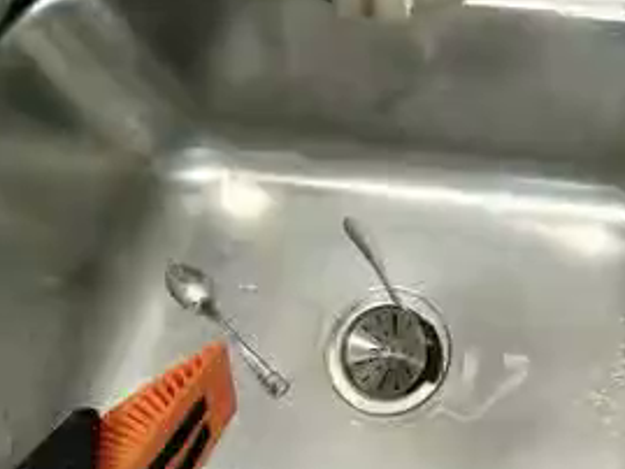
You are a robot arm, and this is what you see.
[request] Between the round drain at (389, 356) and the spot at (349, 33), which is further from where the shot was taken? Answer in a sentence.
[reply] When the spot at (349, 33) and the round drain at (389, 356) are compared by camera distance, the farther is the round drain at (389, 356).
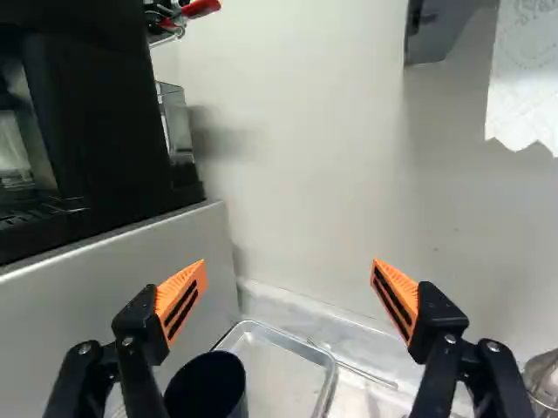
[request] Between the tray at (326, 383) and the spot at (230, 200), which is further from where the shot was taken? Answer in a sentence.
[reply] When the spot at (230, 200) and the tray at (326, 383) are compared by camera distance, the farther is the spot at (230, 200).
